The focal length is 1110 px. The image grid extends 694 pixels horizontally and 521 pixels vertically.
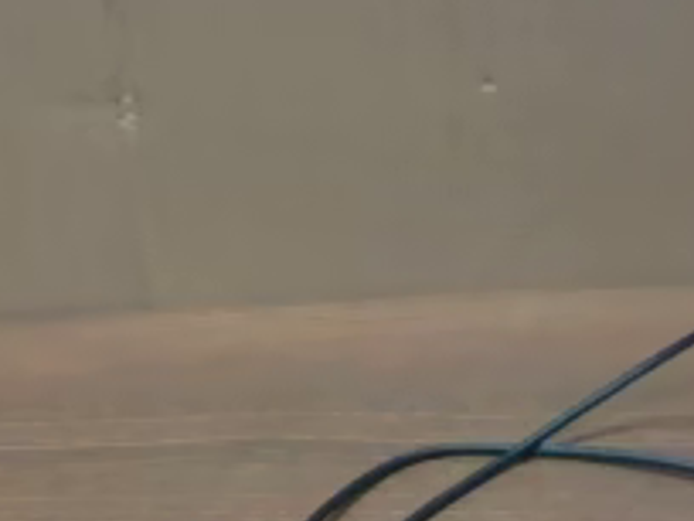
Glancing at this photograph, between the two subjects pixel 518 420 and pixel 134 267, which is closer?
pixel 518 420

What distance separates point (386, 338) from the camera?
1.888 ft

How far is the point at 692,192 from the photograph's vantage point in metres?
0.604

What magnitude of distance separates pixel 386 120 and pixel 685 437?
22.2cm

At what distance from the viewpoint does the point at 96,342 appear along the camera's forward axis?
1.954 ft

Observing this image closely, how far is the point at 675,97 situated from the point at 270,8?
0.204 metres

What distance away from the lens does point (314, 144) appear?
0.603 metres

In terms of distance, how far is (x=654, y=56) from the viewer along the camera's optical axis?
22.89 inches

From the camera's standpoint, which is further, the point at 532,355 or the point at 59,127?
the point at 59,127

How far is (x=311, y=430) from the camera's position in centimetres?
49.5

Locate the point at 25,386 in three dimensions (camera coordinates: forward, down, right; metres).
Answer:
(0.552, 0.065, -0.166)

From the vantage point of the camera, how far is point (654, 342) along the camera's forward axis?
55.2 centimetres

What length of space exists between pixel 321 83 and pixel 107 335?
7.00 inches

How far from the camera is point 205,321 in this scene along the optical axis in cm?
60.9

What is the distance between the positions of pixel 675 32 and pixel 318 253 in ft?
0.673

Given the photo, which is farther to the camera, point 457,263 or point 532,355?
point 457,263

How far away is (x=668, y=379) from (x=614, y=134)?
13.8 centimetres

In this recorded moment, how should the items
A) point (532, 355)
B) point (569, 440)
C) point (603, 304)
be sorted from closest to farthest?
1. point (569, 440)
2. point (532, 355)
3. point (603, 304)

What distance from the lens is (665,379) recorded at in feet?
1.708

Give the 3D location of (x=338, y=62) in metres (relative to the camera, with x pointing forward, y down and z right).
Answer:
(0.588, -0.100, -0.007)

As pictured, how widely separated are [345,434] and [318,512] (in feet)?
0.209

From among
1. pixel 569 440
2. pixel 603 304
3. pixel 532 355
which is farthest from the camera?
pixel 603 304

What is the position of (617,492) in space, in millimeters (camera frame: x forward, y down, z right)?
(439, 89, 100)
